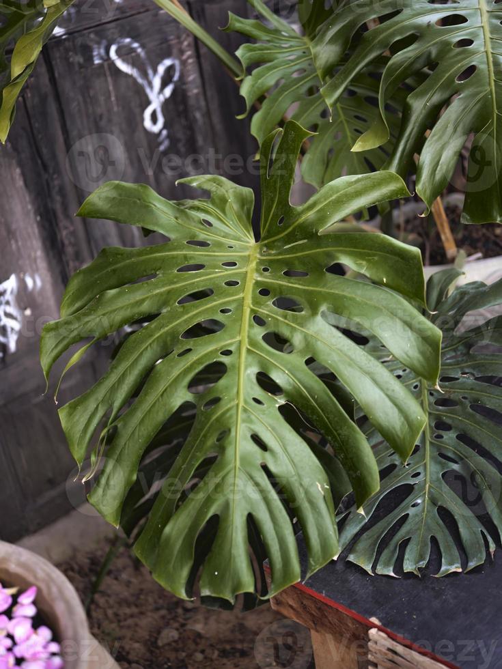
Is the monstera leaf with holes @ (x=246, y=367) more than 0.21 m wide, edge to edge?
Yes.
